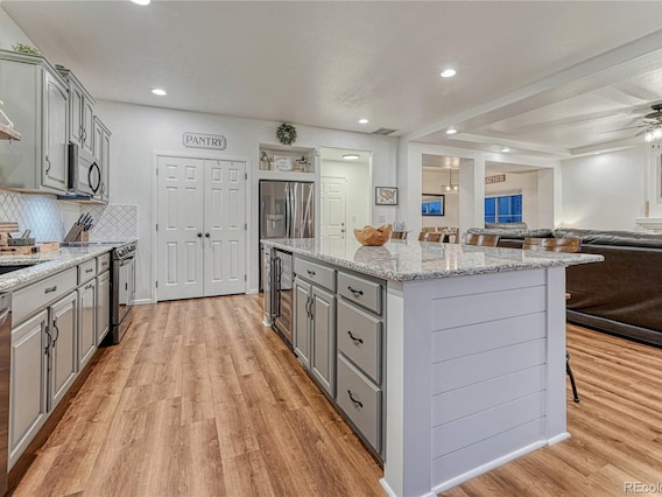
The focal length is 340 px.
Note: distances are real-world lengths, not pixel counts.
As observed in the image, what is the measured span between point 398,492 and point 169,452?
1.06 metres

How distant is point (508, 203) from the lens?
10.6 meters

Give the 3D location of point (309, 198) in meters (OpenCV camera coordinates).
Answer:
(-0.36, -0.83, 5.79)

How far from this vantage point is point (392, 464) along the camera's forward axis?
4.51ft

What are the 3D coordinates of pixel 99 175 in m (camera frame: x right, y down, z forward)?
(-2.49, -0.79, 3.68)

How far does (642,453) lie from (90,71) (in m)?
5.35

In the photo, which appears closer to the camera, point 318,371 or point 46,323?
point 46,323

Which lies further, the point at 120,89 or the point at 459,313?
the point at 120,89

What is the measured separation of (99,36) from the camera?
9.87 ft

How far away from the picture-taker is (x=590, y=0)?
2.59m

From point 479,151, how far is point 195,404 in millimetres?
6905

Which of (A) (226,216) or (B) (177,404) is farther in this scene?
(A) (226,216)

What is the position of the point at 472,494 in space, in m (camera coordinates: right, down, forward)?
(0.57, 0.99, 1.39)

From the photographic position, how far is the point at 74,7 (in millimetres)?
2600

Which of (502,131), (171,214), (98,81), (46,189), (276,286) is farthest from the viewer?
(502,131)

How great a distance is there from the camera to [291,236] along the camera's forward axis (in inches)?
224

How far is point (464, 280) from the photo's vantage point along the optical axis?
1.43 metres

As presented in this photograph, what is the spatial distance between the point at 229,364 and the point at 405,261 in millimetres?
1738

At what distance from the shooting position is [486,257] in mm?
1783

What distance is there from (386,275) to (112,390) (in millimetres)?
2038

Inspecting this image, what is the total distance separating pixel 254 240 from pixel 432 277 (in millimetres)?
4391

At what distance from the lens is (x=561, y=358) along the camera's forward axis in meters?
1.72

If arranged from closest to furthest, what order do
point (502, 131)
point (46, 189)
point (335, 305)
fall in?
point (335, 305) < point (46, 189) < point (502, 131)
